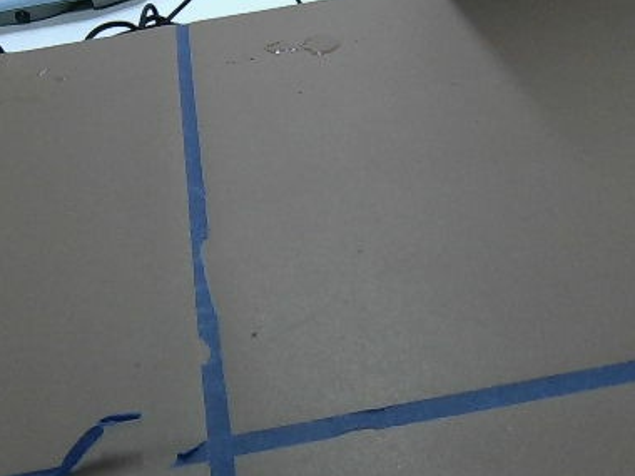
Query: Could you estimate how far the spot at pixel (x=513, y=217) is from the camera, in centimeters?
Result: 40.5cm
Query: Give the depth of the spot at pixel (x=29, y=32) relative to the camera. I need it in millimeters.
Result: 855mm
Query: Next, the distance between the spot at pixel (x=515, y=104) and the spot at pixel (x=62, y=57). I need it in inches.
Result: 13.3in
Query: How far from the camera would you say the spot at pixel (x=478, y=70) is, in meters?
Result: 0.517m
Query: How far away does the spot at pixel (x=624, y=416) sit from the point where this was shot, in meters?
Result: 0.311m
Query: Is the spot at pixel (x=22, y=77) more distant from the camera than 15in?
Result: yes
